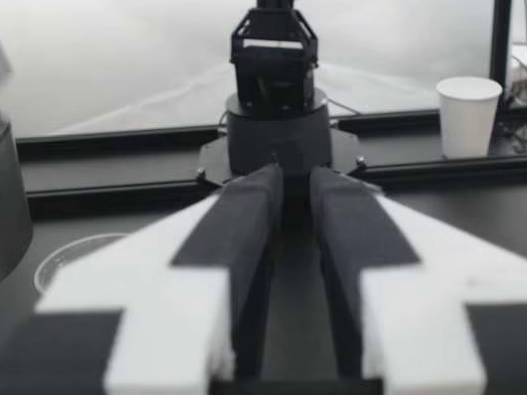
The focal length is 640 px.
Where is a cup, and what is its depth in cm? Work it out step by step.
Position in the image: (467, 98)
Opposite edges: (440, 118), (494, 115)
Apparent size = √((494 − 440)² + (118 − 115)²) = 54 px
Physical size ≈ 6.2 cm
Depth = focal length × physical size / apparent size = 640 × 6.2 / 54 = 73.5 cm
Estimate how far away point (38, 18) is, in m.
0.89
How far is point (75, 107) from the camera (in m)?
0.95
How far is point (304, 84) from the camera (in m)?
0.70
